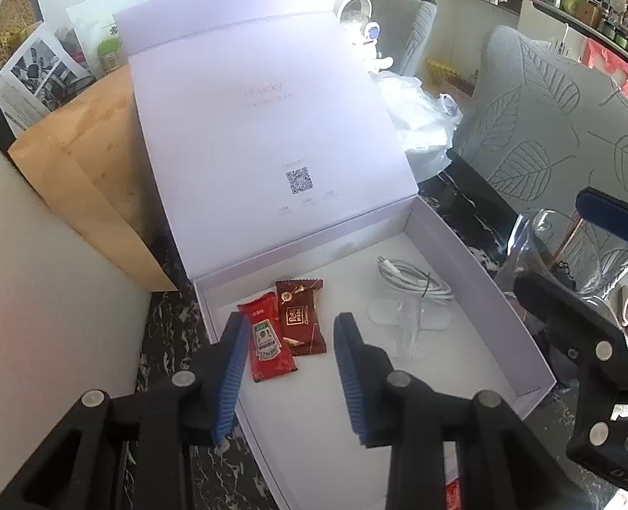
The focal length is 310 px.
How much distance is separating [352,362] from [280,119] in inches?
8.71

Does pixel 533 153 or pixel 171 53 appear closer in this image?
pixel 171 53

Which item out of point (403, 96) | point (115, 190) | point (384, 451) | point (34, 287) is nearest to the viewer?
point (34, 287)

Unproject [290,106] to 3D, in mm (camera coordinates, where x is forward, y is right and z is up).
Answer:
(249, -19, 130)

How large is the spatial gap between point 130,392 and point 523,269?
34.6cm

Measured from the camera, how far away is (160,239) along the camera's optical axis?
0.316m

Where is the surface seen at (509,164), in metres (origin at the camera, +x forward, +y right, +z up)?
(0.430, 0.334, 0.145)

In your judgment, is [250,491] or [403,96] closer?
[250,491]

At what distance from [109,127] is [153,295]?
172 mm

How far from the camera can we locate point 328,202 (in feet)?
0.851

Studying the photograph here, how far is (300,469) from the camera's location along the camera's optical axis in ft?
0.655

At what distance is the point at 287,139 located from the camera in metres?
0.249

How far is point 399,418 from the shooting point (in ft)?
0.217

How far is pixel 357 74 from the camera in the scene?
0.877 ft

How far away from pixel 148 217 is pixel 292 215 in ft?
0.511

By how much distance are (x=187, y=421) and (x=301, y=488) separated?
19.1cm

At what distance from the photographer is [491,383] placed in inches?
9.21

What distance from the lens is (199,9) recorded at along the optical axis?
0.201 m

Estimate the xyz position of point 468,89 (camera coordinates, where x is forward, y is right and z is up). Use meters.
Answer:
(1.735, 1.107, 1.128)

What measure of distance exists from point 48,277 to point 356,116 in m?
0.294

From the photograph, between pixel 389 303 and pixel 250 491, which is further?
pixel 389 303

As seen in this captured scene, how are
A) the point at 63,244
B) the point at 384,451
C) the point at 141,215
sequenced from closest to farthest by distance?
the point at 63,244 → the point at 384,451 → the point at 141,215

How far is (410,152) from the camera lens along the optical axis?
285 mm
